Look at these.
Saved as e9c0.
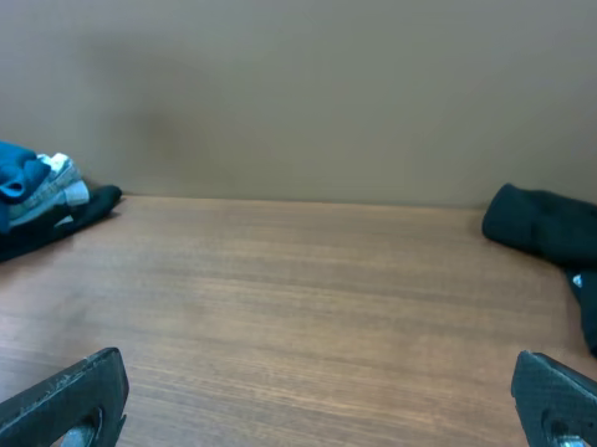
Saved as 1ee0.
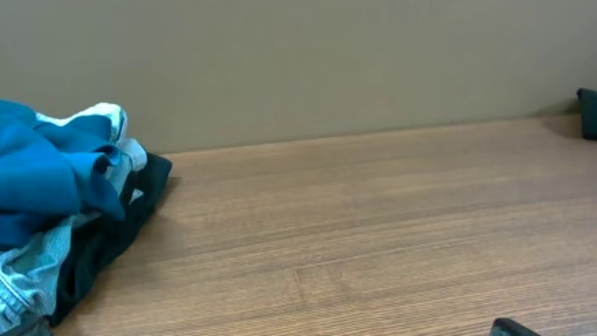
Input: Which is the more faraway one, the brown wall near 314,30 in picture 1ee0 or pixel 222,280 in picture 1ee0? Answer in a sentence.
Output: I'd go with the brown wall near 314,30 in picture 1ee0.
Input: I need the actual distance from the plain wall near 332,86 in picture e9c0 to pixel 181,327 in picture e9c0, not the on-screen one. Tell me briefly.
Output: Best guess: 15 in.
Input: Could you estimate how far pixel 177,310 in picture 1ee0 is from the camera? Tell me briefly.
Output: About 14 in.
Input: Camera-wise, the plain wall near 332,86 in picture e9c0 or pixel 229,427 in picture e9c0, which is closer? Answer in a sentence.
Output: The closer one is pixel 229,427 in picture e9c0.
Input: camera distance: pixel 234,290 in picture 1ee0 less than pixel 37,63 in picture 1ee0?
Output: Yes
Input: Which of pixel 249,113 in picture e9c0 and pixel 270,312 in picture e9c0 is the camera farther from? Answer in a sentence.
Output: Pixel 249,113 in picture e9c0 is farther.
